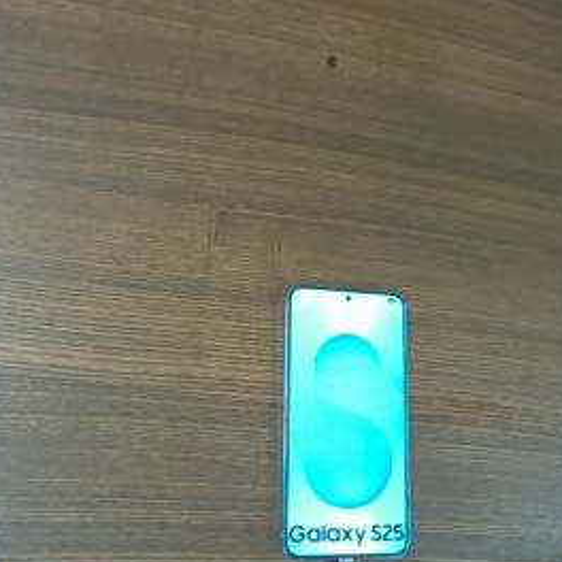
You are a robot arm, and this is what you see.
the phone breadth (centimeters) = 7
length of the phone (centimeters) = 14
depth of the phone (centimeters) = 38
